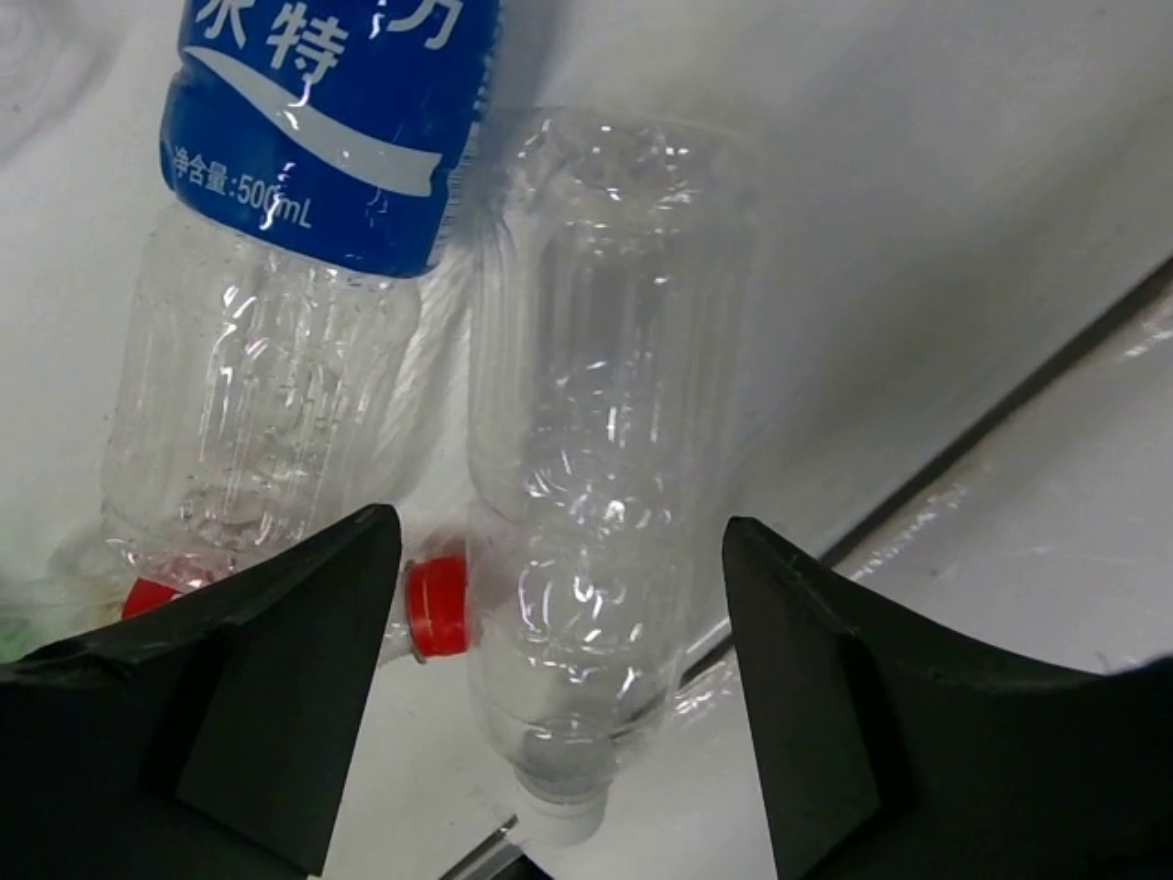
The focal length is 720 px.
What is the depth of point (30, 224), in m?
0.209
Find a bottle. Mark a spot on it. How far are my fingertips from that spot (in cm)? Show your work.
Where the fingertips would meet: pixel (557, 527), depth ≈ 14.9 cm
Bottle: pixel (312, 175), depth ≈ 13.9 cm
Ahead = object depth - fingertip depth = 13.9 - 14.9 = -1.0 cm
Right of the fingertips ≈ -4.7 cm
Down from the fingertips ≈ -7.0 cm
Distance = √(ahead² + right² + down²) = √((-1.0)² + (-4.7)² + (-7.0)²) = 8.5 cm
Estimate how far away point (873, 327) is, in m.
0.204
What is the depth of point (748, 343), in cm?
20.8
